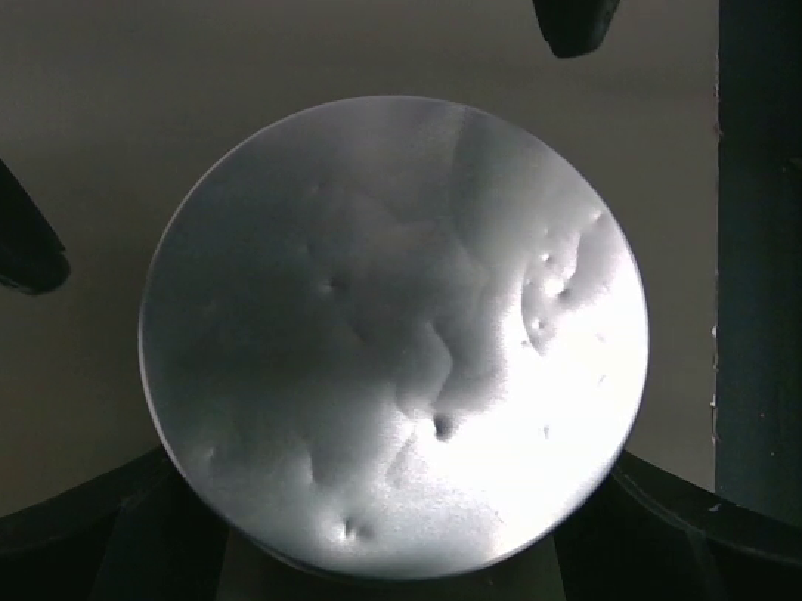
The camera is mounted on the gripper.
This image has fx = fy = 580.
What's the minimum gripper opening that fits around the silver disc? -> 0.080 m
